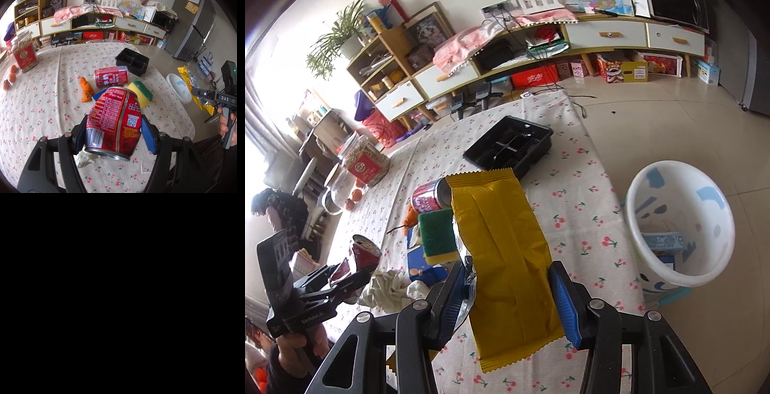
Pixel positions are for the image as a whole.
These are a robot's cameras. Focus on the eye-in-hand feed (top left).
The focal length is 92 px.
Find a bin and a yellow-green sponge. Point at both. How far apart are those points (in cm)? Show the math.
Bin: pixel (179, 89), depth ≈ 45.7 cm
Yellow-green sponge: pixel (141, 92), depth ≈ 18.8 cm
Gap across the image ≈ 34.3 cm
Depth gap = 45.7 − 18.8 = 26.9 cm
Distance = √(gap across the image² + depth gap²) = √(34.3² + 26.9²) = 43.6 cm
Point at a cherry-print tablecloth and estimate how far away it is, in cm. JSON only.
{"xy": [44, 104], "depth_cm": 18.6}
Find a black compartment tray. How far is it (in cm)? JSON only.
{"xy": [132, 61], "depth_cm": 32.1}
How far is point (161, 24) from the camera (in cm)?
99.1
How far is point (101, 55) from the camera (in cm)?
34.5
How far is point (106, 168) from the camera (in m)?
0.142
